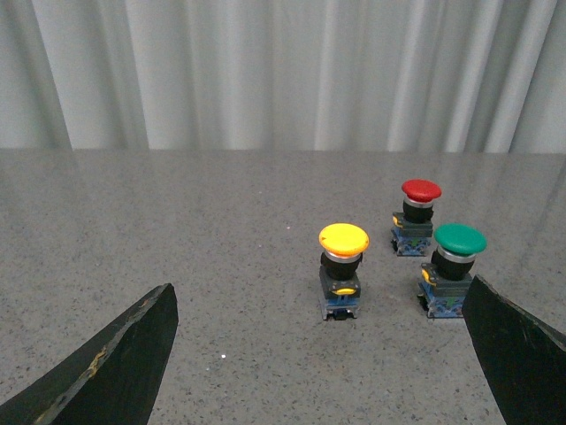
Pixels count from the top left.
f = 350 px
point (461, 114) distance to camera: 646 millimeters.
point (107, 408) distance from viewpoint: 68 millimeters.
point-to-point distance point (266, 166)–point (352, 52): 244 millimeters.
